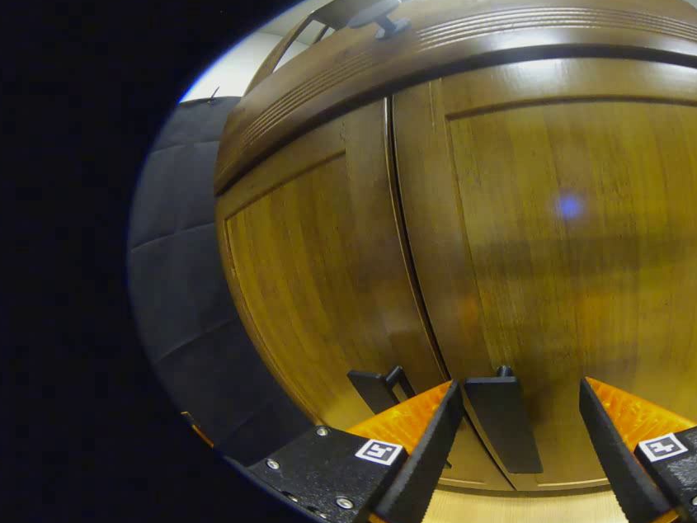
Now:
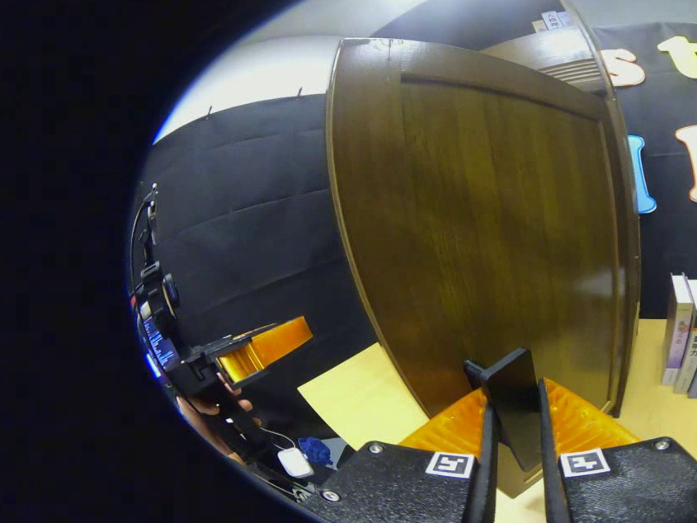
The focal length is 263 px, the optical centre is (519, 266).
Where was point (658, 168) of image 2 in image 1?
hidden
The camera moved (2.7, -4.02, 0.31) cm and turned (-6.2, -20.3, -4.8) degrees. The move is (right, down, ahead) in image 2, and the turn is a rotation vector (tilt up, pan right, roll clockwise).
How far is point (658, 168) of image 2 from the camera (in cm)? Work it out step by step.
Match in image 1: hidden, so can't triangulate
Depth: about 72.2 cm
